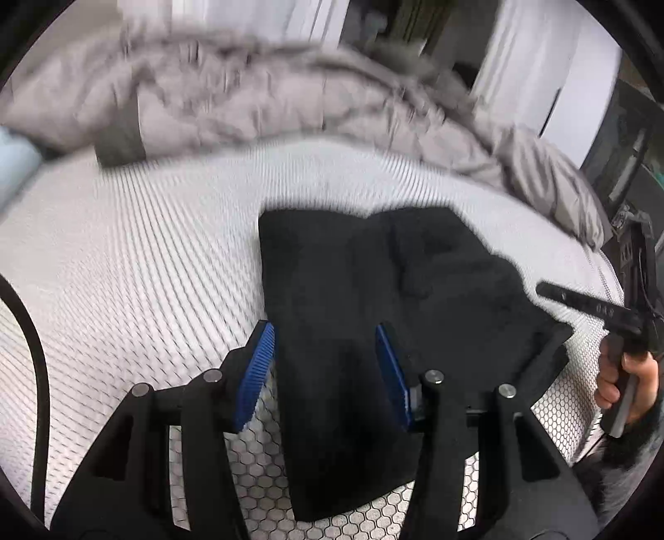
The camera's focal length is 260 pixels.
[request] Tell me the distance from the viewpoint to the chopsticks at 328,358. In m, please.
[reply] not in this picture
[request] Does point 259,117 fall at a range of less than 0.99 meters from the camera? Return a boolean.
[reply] true
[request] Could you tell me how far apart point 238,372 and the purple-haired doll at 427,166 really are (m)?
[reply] not in frame
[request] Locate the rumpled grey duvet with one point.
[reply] 270,96
